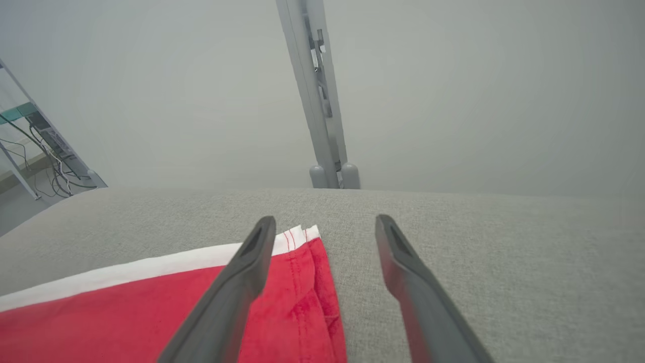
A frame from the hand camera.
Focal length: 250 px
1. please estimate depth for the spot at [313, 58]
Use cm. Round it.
45
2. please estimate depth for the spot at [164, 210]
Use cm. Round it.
32
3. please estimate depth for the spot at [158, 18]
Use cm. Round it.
48
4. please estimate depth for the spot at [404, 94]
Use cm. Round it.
44
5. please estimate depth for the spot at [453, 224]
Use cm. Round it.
21
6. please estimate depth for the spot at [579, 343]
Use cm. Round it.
12
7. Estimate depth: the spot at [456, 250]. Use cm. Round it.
18
